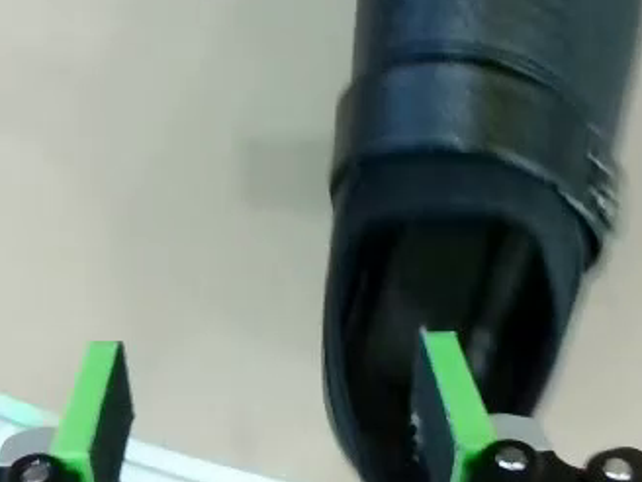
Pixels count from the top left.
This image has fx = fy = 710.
- closer to camera: the point at 633,341 or the point at 406,98?
- The point at 406,98.
- Tell me the distance from the viewpoint to the point at 611,128.
- 17.5 cm.
- Between the point at 386,155 and the point at 267,191, what's closest to the camera?
- The point at 386,155.
- Could you estimate how far the point at 574,371 is from the camera?
- 28.3 cm.
